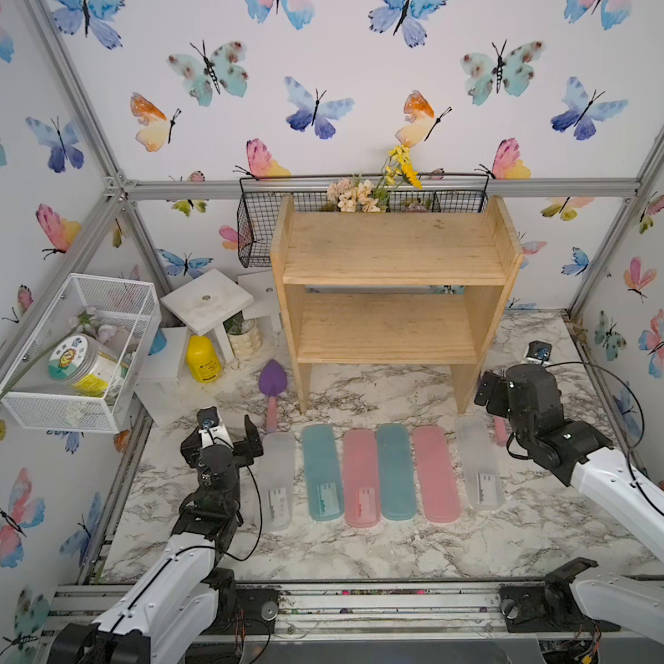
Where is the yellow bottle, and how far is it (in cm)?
(203, 359), 99.4 cm
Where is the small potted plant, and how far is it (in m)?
(244, 335), 1.067 m
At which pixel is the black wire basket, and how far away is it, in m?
(255, 215), 0.986 m
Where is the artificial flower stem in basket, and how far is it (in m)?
(101, 332), 0.768 m
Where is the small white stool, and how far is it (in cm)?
(205, 304), 94.2 cm
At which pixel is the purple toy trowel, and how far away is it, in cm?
(273, 381), 108.8 cm
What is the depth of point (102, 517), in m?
0.913
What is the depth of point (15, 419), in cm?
63.8
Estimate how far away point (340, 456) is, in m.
0.953
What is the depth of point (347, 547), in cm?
83.0
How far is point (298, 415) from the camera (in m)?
1.021
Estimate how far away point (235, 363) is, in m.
1.100
